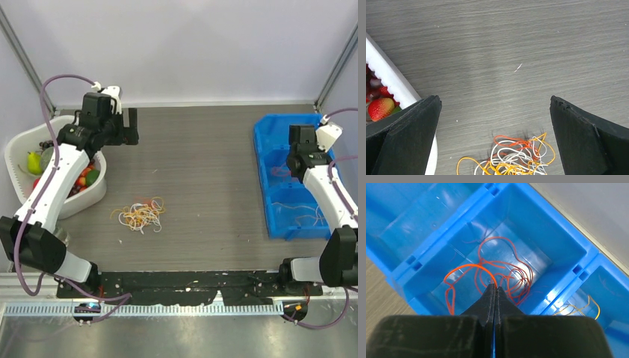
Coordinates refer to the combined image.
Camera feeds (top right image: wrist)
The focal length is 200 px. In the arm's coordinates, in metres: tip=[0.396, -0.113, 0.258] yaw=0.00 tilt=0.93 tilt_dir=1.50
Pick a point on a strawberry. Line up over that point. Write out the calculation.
Strawberry: pixel (381, 108)
Spot straight below the gripper: (483, 90)
Offset right in the picture ~ -0.158 m
Offset up in the picture ~ -0.026 m
Picture right, in the arm's axes = (cos(yaw), sin(yaw)) = (cos(0.00), sin(0.00)) = (1.000, 0.000)
Picture up, in the arm's axes = (-sin(yaw), cos(yaw)) = (0.000, 1.000)
Move = offset right * picture right + offset up * picture up = -0.158 * (1.000, 0.000) + (-0.026) * (0.000, 1.000) = (-0.158, -0.026) m
New position = tip + move = (0.396, -0.113) + (-0.158, -0.026) = (0.238, -0.139) m
Distance to move = sqrt((-0.158)**2 + (-0.026)**2) = 0.160 m
Lined up before moving (within 0.02 m)? 0.160 >= 0.02, so no
